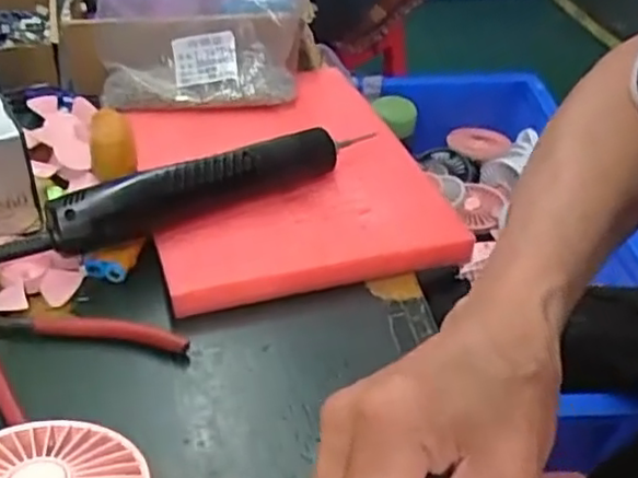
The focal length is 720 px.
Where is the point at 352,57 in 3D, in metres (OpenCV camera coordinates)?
(0.053, -0.301, 1.216)

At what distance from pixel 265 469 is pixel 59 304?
169 millimetres

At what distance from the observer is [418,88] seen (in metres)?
1.003

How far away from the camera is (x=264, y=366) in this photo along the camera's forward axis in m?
0.390

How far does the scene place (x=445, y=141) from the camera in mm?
1015

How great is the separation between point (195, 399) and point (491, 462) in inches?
7.00

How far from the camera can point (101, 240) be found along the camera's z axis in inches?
16.64

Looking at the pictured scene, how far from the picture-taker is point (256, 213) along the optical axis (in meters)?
0.472

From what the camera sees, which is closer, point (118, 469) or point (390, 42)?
point (118, 469)

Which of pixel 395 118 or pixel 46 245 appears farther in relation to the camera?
pixel 395 118

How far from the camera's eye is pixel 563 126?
378 millimetres

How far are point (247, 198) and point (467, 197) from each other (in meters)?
0.543

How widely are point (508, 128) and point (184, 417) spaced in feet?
2.598

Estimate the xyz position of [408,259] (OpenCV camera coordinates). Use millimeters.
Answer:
(55, 13, 455)

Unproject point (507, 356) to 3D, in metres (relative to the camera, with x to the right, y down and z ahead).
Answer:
(0.066, 0.042, 0.264)

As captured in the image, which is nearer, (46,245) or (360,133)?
(46,245)

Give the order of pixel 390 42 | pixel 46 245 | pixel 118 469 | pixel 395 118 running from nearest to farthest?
pixel 118 469, pixel 46 245, pixel 395 118, pixel 390 42

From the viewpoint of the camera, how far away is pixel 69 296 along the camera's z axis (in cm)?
42.4

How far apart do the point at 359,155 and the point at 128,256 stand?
0.596 feet

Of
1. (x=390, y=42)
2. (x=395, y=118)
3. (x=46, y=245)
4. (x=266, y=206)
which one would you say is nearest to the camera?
(x=46, y=245)

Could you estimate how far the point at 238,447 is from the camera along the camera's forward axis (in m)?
0.349

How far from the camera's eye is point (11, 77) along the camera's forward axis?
595mm

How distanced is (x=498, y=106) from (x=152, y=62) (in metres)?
0.579
